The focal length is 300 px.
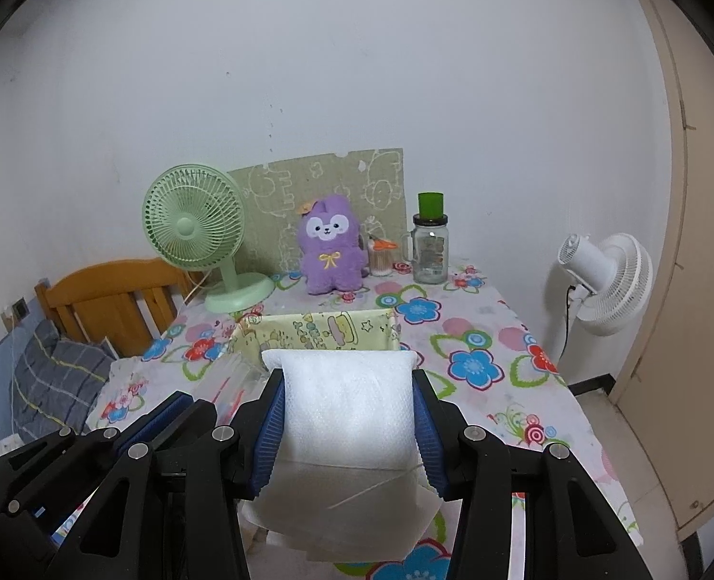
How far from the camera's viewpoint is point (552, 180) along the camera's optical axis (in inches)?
24.83

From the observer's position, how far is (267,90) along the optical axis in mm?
543

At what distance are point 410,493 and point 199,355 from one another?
469 millimetres

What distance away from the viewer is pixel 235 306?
0.589m

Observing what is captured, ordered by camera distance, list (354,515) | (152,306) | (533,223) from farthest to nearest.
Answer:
(152,306)
(533,223)
(354,515)

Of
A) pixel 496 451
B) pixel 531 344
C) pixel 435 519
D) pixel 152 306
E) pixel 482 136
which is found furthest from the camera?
pixel 152 306

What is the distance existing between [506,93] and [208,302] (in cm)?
87.5

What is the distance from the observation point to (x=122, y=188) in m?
0.610

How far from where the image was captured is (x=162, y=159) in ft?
1.947

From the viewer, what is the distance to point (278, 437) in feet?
0.306

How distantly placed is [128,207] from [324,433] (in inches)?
34.97

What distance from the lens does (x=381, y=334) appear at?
35.7 centimetres

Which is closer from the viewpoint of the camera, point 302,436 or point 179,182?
point 302,436

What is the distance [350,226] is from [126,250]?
69.0 cm

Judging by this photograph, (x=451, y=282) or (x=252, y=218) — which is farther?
(x=252, y=218)

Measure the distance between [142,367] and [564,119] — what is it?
3.756 ft

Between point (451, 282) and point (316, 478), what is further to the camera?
point (451, 282)

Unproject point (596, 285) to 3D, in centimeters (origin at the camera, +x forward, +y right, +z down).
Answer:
(56.6, 60.8, -1.9)

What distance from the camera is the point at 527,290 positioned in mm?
774

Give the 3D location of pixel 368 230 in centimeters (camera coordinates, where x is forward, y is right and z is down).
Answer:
(70.4, 2.8, -14.5)

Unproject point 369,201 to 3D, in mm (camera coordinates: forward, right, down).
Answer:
(673, 30, -208)

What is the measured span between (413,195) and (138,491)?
70.5 cm

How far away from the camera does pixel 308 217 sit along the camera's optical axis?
628mm
